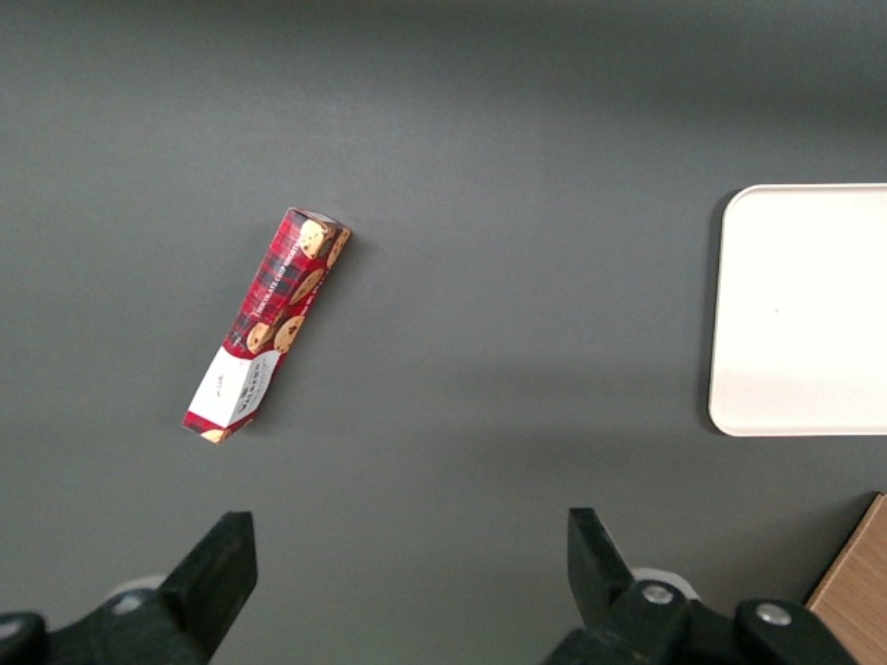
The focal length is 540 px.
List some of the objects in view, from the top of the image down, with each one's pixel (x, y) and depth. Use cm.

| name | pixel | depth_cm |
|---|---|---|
| red cookie box | [306, 244] | 44.6 |
| white rectangular tray | [800, 342] | 55.3 |

